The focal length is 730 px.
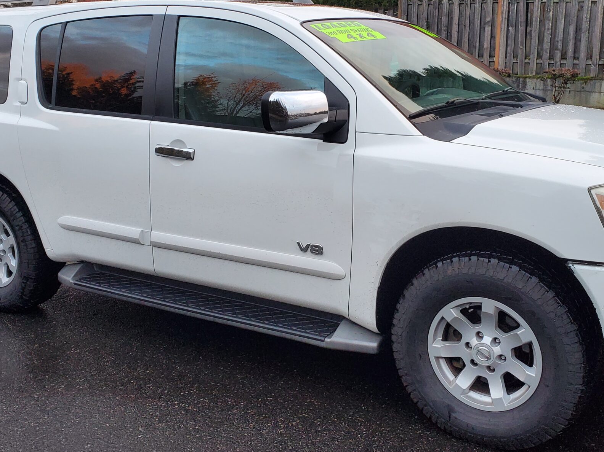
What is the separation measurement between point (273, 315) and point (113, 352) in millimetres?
1114

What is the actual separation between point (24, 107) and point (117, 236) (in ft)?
3.30

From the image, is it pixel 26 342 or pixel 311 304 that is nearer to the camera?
pixel 311 304

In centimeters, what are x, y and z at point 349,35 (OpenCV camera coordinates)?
(23, -93, 354)

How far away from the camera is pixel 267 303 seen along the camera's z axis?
11.8 ft

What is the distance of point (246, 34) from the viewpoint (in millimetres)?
3505

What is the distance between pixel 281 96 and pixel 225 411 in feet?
4.82

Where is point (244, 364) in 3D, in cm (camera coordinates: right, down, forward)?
(-30, 73, 390)

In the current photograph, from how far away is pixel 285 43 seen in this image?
11.1ft

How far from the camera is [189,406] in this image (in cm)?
344

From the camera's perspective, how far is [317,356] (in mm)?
4028

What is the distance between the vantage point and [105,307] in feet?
16.0

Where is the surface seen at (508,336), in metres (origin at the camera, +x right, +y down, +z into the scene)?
(0.82, 0.44, 2.90)

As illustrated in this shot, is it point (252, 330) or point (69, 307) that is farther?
point (69, 307)

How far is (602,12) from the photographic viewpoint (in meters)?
14.8

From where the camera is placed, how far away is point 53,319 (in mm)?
4642

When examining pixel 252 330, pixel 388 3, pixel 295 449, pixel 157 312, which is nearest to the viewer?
pixel 295 449

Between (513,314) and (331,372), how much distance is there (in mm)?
1245

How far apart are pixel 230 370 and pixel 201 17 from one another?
180 cm

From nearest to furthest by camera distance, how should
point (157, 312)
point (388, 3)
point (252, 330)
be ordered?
point (252, 330) → point (157, 312) → point (388, 3)

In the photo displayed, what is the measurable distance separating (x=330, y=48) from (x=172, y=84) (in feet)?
2.87

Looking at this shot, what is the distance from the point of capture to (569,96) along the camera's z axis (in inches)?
591

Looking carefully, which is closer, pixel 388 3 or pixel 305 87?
pixel 305 87
